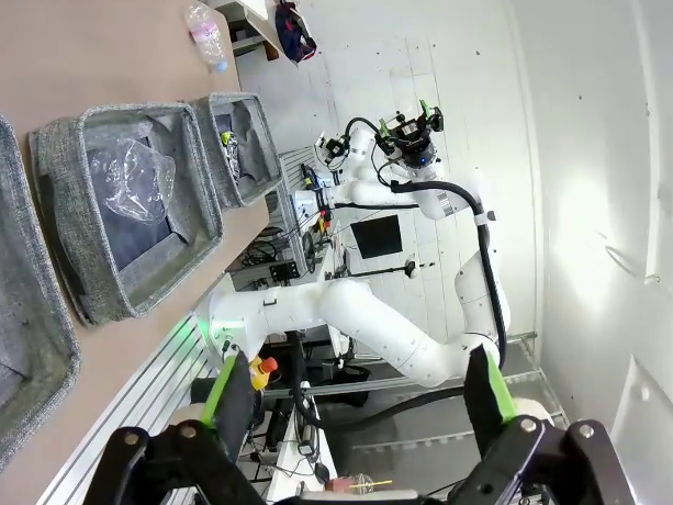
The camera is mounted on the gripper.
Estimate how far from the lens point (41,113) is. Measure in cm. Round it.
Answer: Close to 33 cm.
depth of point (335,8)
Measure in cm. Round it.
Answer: 288 cm from the camera.
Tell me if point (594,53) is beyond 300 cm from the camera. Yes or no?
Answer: no
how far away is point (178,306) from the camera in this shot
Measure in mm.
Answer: Approximately 585 mm.
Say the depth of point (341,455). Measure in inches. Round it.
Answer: 112 in.
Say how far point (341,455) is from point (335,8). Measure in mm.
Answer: Somewhere around 3598 mm.
